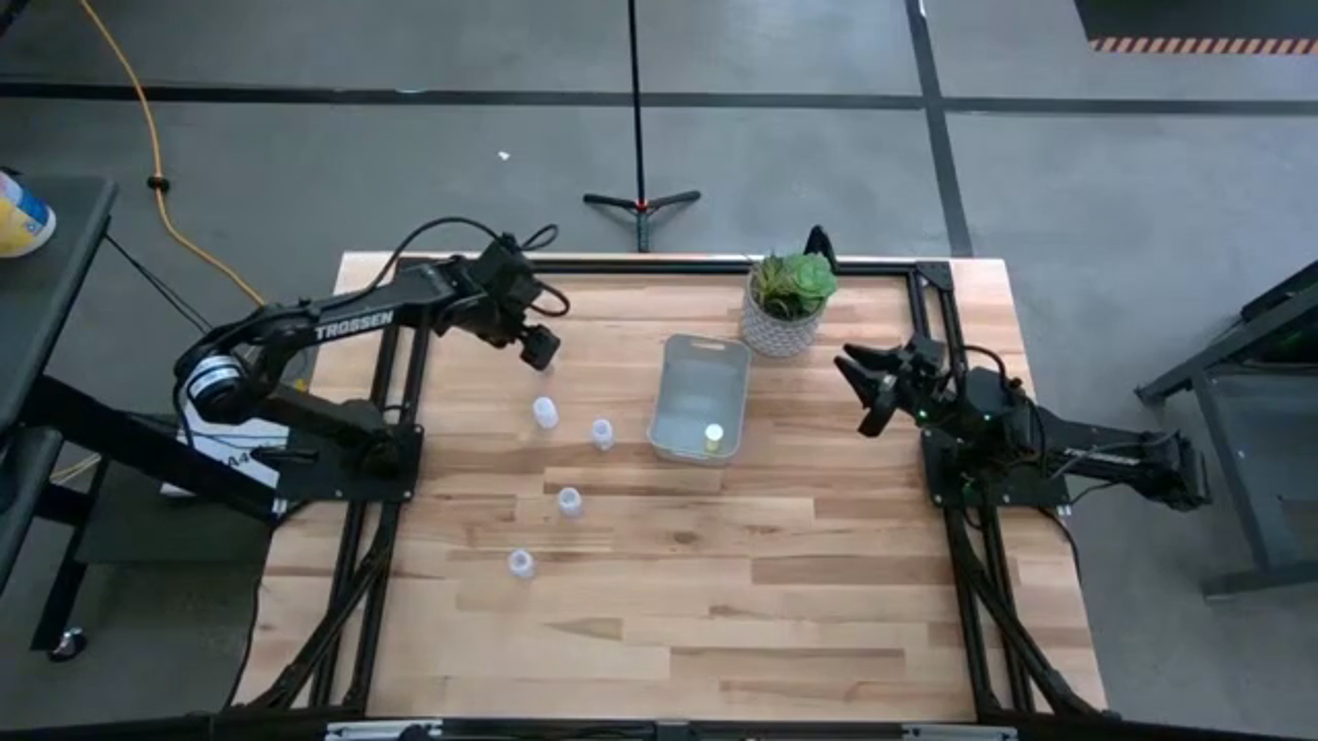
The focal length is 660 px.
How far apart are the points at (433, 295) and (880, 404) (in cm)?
56.9
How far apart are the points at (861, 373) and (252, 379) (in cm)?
72.4
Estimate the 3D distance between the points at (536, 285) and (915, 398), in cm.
54.9
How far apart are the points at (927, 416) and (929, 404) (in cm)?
1.9
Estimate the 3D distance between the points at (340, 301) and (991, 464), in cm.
86.1
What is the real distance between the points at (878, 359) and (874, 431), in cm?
12.2
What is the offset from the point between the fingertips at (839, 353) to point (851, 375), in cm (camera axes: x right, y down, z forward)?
1.1, 3.2, -2.4
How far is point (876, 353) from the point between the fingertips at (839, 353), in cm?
5.1
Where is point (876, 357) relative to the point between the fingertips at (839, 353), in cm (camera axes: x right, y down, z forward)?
5.1, 0.6, -0.6
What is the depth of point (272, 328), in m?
0.68
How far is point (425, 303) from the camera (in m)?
0.78
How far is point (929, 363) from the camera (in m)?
0.82
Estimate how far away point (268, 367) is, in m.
0.68
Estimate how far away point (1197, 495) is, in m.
0.85
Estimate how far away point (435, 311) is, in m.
0.80
